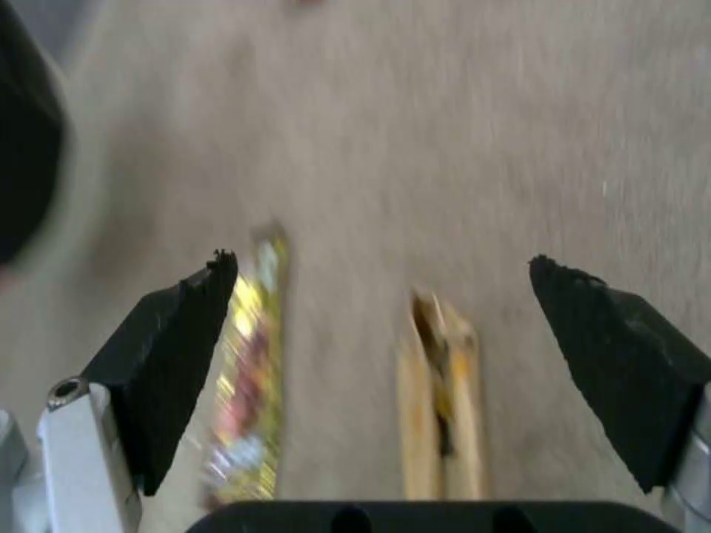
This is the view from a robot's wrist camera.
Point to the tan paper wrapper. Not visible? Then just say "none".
<441, 400>

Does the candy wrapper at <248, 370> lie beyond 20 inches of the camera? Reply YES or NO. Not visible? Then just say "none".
NO

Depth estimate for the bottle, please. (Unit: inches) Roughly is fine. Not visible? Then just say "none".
none

